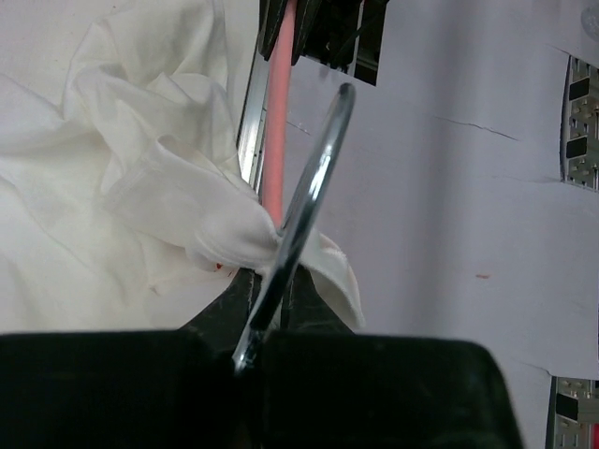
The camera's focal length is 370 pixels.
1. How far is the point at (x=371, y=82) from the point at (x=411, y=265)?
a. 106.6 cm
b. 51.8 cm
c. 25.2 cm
c
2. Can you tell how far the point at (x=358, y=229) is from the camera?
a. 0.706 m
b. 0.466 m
b
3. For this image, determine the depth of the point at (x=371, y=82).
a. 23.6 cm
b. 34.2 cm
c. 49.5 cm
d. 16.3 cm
c
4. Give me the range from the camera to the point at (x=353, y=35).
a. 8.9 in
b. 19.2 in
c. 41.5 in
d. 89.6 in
b
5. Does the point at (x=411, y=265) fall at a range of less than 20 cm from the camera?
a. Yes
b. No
b
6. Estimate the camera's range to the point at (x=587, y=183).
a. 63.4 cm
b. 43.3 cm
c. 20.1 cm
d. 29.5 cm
a
